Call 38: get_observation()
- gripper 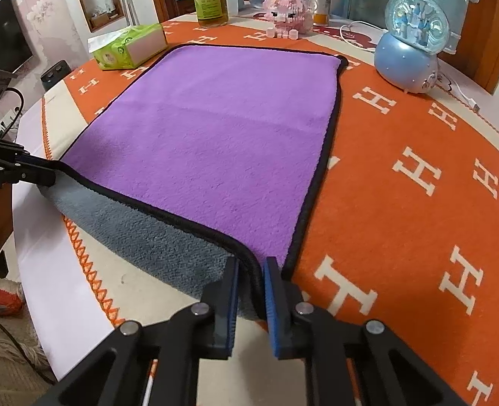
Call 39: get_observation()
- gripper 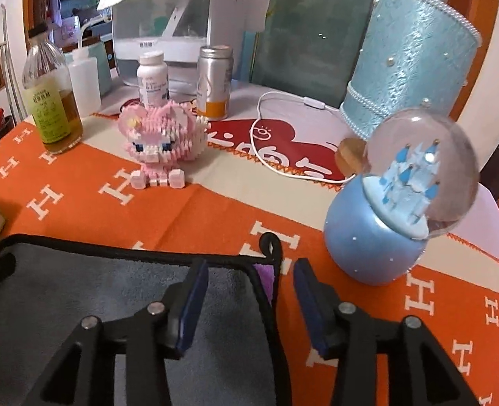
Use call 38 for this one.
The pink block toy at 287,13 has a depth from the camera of 30.9 centimetres.
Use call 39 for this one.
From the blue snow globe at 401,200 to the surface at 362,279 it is 7.7 centimetres.
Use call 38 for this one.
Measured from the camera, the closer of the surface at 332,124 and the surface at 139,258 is the surface at 139,258.
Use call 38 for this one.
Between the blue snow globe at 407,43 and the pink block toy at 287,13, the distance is 22.1 centimetres.
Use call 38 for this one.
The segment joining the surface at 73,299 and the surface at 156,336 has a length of 13.7 centimetres.
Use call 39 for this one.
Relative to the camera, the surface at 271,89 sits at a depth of 45.6 centimetres.
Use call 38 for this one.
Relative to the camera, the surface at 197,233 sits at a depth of 13.5 centimetres.
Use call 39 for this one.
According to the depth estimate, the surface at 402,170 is 13.6 centimetres from the camera.
